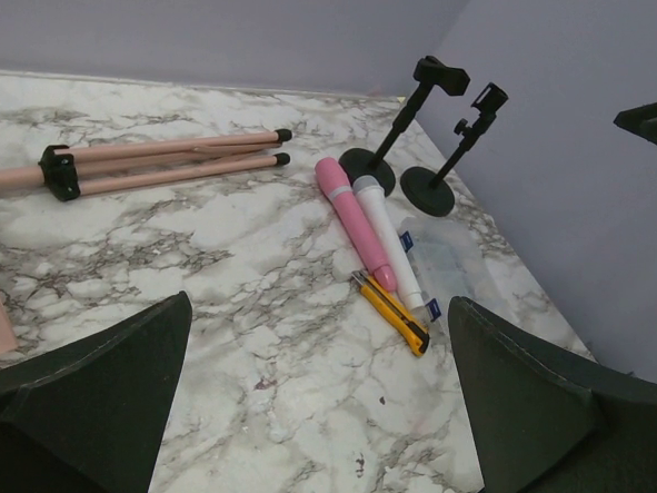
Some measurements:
Prompt: Is the spot at (460, 477) less than 110 cm from the camera? (yes/no)
Response: Yes

Prompt: Is the spot at (362, 65) less than 200 cm from the camera? (yes/no)
Response: Yes

Prompt: Is the spot at (299, 252) less than 98 cm from the camera? (yes/no)
Response: Yes

Prompt: Is the spot at (440, 313) less than 80 cm from the camera? (yes/no)
Response: Yes

Prompt: Is the spot at (21, 435) less than 3 cm from the camera? (yes/no)
Response: No

Prompt: Is the spot at (105, 303) less than 20 cm from the camera? (yes/no)
Response: No

Prompt: Give me the range from the camera to the spot at (143, 112). (in cm)
Response: 64.1 cm

